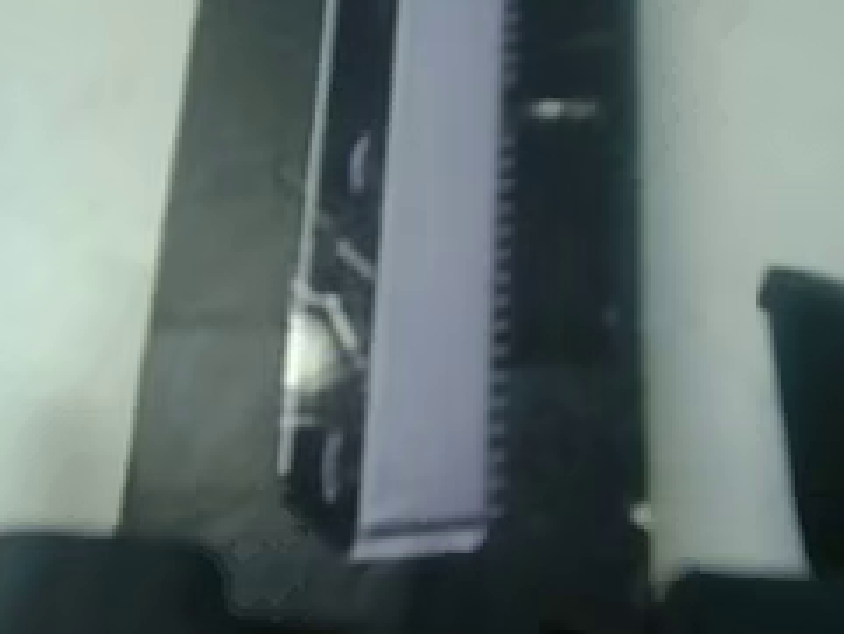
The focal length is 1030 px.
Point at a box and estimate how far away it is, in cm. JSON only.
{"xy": [386, 418], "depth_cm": 11.1}
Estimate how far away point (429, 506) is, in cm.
10.7
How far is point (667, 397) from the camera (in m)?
0.138
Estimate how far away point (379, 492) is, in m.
0.108
